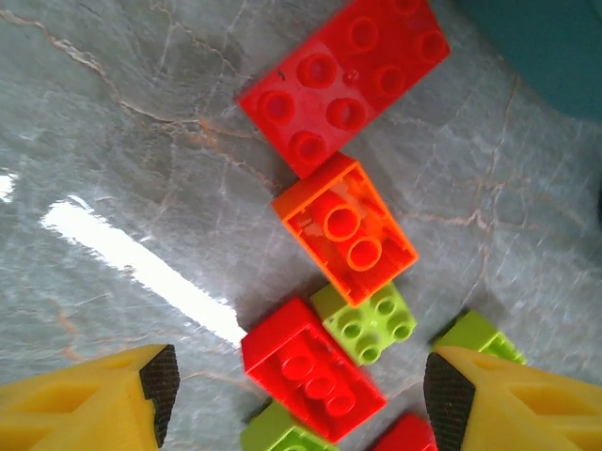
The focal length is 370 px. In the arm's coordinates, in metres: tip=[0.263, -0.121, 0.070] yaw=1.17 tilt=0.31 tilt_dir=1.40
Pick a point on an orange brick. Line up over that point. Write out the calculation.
Orange brick: at (343, 230)
Spot straight below the gripper: (256, 259)
Offset right in the image ~ 0.028 m
Offset up in the image ~ 0.017 m
Image right, in the arm's axes = (cos(yaw), sin(yaw)) = (cos(1.17), sin(1.17)) = (0.390, 0.921)
Image up, in the arm's axes = (-sin(yaw), cos(yaw)) = (-0.921, 0.390)
Move = offset right * image right + offset up * image up = 0.028 * (0.390, 0.921) + 0.017 * (-0.921, 0.390) = (-0.005, 0.032) m
New position = tip + move = (0.263, -0.121) + (-0.005, 0.032) = (0.258, -0.089) m
Distance to move = sqrt((-0.005)**2 + 0.032**2) = 0.032 m
Lined up before the move (within 0.02 m)? 0.032 >= 0.02, so no
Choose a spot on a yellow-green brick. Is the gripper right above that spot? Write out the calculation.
Yellow-green brick: at (369, 322)
Spot straight below the gripper: (256, 259)
Offset right in the image ~ 0.041 m
Offset up in the image ~ -0.026 m
Image right, in the arm's axes = (cos(yaw), sin(yaw)) = (cos(1.17), sin(1.17)) = (0.390, 0.921)
Image up, in the arm's axes = (-sin(yaw), cos(yaw)) = (-0.921, 0.390)
Move = offset right * image right + offset up * image up = 0.041 * (0.390, 0.921) + (-0.026) * (-0.921, 0.390) = (0.040, 0.028) m
New position = tip + move = (0.263, -0.121) + (0.040, 0.028) = (0.303, -0.093) m
Distance to move = sqrt(0.040**2 + 0.028**2) = 0.049 m
Lined up (within 0.02 m)? 0.049 >= 0.02, so no
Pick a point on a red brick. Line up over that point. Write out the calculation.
Red brick: at (343, 79)
Spot straight below the gripper: (256, 259)
Offset right in the image ~ 0.027 m
Offset up in the image ~ 0.066 m
Image right, in the arm's axes = (cos(yaw), sin(yaw)) = (cos(1.17), sin(1.17)) = (0.390, 0.921)
Image up, in the arm's axes = (-sin(yaw), cos(yaw)) = (-0.921, 0.390)
Move = offset right * image right + offset up * image up = 0.027 * (0.390, 0.921) + 0.066 * (-0.921, 0.390) = (-0.050, 0.051) m
New position = tip + move = (0.263, -0.121) + (-0.050, 0.051) = (0.213, -0.070) m
Distance to move = sqrt((-0.050)**2 + 0.051**2) = 0.071 m
Lined up before the move (within 0.02 m)? 0.071 >= 0.02, so no
